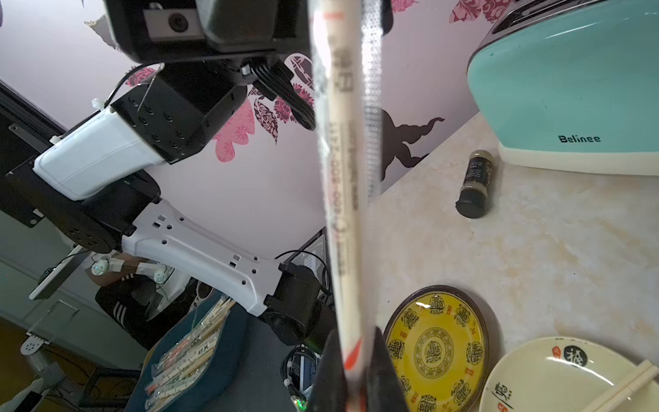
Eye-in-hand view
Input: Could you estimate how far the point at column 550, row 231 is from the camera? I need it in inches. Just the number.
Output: 14.0
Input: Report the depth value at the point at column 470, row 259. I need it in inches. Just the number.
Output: 16.6
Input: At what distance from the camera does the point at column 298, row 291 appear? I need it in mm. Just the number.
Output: 456
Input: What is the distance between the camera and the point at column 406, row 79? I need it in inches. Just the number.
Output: 24.6
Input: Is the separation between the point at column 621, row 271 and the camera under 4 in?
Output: No
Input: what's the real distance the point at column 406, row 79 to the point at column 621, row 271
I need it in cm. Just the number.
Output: 48.5
